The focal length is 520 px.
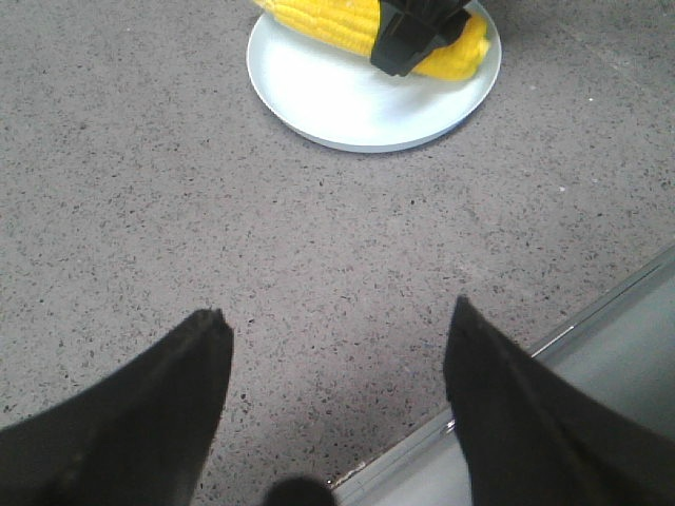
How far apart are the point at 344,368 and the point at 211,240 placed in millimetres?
116

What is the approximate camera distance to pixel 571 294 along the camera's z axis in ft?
0.980

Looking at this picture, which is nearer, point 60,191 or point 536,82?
point 60,191

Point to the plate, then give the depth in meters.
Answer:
[347,104], 0.371 meters

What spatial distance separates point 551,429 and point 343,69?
347mm

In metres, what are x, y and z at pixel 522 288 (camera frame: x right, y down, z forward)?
(0.107, 0.034, 0.302)

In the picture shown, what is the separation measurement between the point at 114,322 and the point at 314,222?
0.432ft

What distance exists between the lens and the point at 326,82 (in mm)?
383

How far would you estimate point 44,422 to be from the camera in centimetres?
7.3

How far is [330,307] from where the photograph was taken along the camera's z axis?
30.1cm

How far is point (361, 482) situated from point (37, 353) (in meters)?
0.194

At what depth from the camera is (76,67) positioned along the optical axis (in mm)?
409

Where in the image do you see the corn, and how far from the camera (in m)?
(327, 21), 0.354 m

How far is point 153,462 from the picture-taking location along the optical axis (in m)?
0.084

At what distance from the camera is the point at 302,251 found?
0.320 m

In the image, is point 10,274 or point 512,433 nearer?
point 512,433

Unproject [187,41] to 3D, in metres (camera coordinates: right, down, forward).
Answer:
(-0.121, -0.151, 0.418)

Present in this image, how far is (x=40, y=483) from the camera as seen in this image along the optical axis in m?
0.060

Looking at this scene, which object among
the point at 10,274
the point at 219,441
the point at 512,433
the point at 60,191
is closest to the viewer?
the point at 512,433
